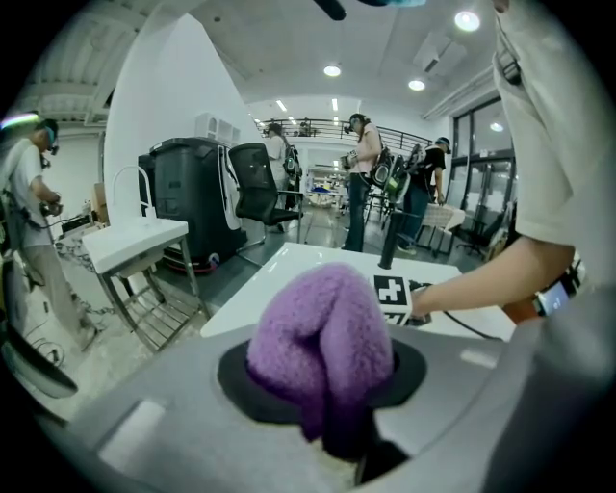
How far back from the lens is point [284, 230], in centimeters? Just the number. 221.2
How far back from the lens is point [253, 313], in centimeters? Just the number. 23.2
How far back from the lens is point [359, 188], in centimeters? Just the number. 134.6
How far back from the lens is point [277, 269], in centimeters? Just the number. 37.4
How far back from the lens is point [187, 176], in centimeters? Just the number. 75.2
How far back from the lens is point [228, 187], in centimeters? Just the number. 111.3
